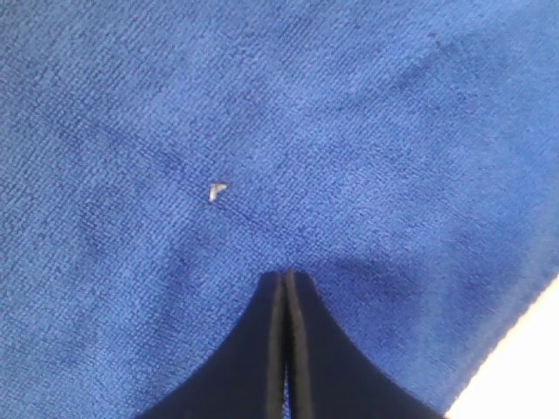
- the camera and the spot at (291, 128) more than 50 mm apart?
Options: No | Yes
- Yes
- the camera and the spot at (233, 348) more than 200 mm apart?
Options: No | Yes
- No
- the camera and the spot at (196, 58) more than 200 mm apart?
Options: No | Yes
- No
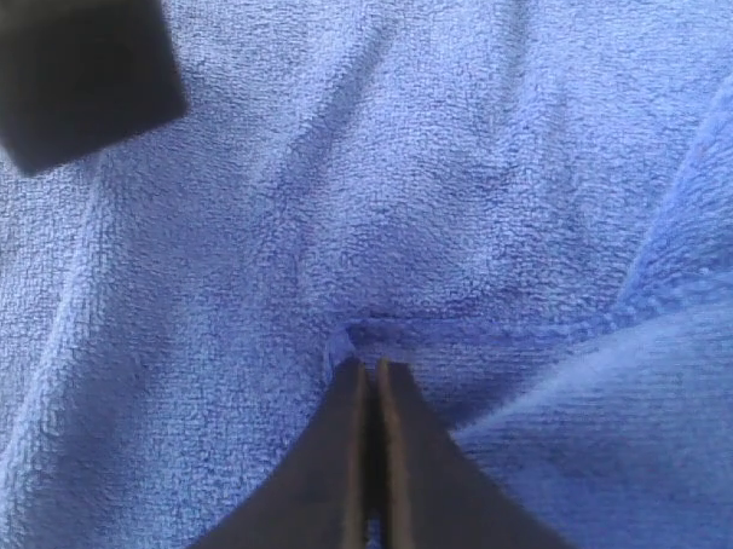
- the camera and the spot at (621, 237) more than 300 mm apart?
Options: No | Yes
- No
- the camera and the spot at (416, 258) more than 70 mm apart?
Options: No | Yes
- Yes
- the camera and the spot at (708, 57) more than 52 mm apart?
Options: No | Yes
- Yes
